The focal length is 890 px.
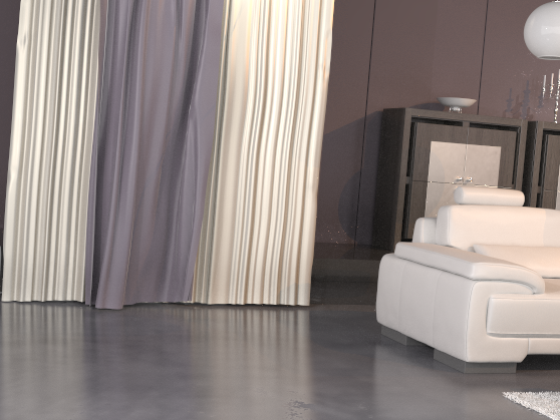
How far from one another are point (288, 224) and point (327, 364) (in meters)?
1.57

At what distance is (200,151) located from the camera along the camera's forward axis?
203 inches

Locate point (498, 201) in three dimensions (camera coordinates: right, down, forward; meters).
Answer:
(1.22, -0.05, 5.04)

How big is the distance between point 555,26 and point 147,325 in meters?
2.59

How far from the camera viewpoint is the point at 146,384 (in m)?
3.53

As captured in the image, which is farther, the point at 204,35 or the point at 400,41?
the point at 400,41

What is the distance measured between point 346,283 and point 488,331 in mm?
1798

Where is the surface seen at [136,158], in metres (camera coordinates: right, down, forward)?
(-0.81, -0.29, 4.98)

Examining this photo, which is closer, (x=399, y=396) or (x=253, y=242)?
(x=399, y=396)

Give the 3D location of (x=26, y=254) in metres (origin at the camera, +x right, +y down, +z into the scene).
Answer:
(-1.44, 0.25, 5.00)

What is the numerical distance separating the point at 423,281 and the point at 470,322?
1.43 feet

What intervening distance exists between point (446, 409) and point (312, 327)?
1550 millimetres

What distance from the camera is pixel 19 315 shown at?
4.66m

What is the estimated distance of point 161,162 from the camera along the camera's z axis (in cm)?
511

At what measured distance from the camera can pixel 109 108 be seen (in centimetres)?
500

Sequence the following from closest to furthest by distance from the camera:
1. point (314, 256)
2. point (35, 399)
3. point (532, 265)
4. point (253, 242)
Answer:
1. point (35, 399)
2. point (532, 265)
3. point (253, 242)
4. point (314, 256)

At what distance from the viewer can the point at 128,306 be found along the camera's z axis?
5188 millimetres

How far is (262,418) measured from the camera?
3.21 m

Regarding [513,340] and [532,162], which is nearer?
[513,340]

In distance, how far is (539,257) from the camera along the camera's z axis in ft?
15.9

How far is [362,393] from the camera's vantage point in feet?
12.1

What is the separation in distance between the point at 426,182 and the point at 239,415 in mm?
3830

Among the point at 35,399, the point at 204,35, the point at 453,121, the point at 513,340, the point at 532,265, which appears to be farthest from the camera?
the point at 453,121
